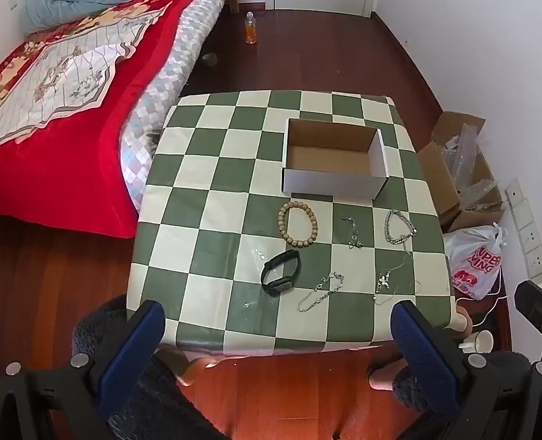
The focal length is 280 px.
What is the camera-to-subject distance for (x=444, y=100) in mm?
1143

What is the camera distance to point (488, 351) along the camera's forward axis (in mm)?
616

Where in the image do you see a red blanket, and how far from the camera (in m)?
(58,160), 0.520 m

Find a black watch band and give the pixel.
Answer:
(281,272)

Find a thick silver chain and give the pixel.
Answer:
(398, 226)

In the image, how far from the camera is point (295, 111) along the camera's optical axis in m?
0.602

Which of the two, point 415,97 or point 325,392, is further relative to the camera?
point 415,97

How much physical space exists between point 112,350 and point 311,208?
43.6cm

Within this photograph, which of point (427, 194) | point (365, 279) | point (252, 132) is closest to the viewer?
point (365, 279)

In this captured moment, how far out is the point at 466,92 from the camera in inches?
37.06

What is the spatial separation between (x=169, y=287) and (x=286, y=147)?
0.304 metres

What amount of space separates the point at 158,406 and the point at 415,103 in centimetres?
169.1

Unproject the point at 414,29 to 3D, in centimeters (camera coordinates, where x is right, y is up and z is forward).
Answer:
(92.6, 124.7, 129.1)

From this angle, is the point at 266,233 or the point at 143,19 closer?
the point at 266,233

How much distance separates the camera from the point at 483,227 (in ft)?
2.417

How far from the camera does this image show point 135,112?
0.577 meters

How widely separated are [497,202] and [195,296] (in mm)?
1016

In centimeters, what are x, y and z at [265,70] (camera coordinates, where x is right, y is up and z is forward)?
(-3.5, 85.6, 140.8)

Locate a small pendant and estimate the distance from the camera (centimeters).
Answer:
(384,282), 42.1 centimeters

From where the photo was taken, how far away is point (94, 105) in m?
0.548

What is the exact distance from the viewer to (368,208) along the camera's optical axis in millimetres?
485

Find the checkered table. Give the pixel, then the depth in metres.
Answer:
(202,196), 0.499 metres

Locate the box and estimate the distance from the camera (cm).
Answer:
[334,162], 53.2 cm
